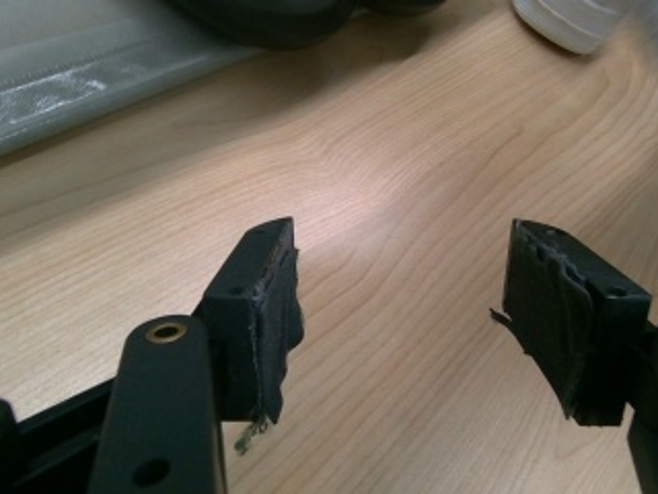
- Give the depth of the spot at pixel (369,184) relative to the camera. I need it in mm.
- ~227 mm
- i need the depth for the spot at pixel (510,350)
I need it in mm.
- ~208 mm
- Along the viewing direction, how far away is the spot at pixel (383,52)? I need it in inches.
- ~10.8 in
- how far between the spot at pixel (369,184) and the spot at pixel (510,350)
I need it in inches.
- ~4.2 in
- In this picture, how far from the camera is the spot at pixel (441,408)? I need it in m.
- ~0.186 m
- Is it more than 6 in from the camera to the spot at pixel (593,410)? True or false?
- False
